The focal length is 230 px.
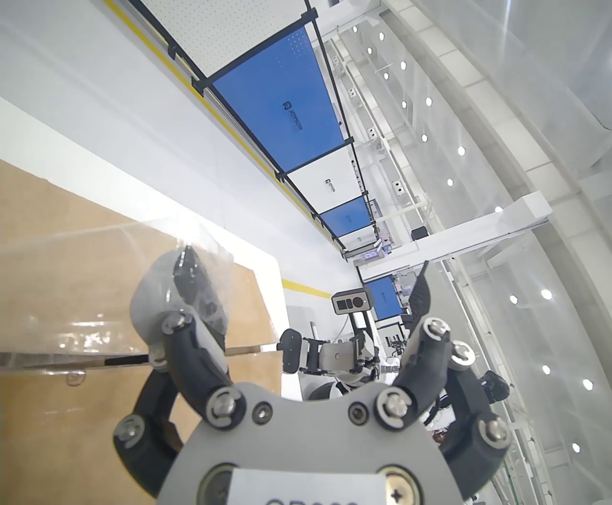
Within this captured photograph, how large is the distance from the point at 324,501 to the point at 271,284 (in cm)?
72.1

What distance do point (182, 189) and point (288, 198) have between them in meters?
2.01

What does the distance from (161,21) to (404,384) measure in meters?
2.45

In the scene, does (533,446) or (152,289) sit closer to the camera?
(152,289)

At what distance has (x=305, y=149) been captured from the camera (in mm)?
2891

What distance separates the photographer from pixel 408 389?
63mm

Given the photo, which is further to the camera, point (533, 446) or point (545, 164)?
point (533, 446)

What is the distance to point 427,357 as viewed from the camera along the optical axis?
0.234 feet

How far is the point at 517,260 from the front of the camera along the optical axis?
4.81 m

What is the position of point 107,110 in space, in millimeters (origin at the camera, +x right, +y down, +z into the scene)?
(-1011, -704, 1053)

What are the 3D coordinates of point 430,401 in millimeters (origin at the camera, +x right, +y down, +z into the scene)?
(33, 42, 62)

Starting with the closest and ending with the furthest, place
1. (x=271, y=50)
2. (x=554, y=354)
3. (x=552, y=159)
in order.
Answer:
1. (x=271, y=50)
2. (x=552, y=159)
3. (x=554, y=354)

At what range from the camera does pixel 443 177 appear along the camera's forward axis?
5.89 m

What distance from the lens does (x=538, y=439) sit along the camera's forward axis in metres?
4.41

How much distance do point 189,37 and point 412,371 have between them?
2.45 m

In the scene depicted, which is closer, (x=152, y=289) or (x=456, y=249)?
(x=152, y=289)

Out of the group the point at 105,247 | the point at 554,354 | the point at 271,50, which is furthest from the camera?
the point at 554,354

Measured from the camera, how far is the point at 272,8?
157.2 cm

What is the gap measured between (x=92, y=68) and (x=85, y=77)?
93mm

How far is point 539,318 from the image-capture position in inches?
177.32

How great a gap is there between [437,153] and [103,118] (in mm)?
6748

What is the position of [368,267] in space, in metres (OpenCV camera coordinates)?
(1.555, 0.399, 6.170)

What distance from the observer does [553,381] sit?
433.2cm
